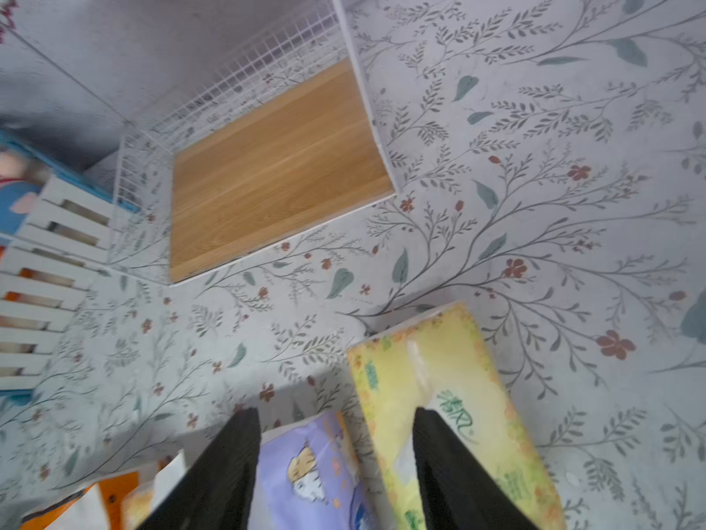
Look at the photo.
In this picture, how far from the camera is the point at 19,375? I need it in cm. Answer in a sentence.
The camera is separated from the point at 19,375 by 38.6 centimeters.
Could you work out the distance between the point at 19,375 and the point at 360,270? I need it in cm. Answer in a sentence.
The point at 360,270 lies at a distance from the point at 19,375 of about 50.1 centimeters.
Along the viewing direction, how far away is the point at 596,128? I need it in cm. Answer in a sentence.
The distance from the camera to the point at 596,128 comes out to 26.2 centimeters.
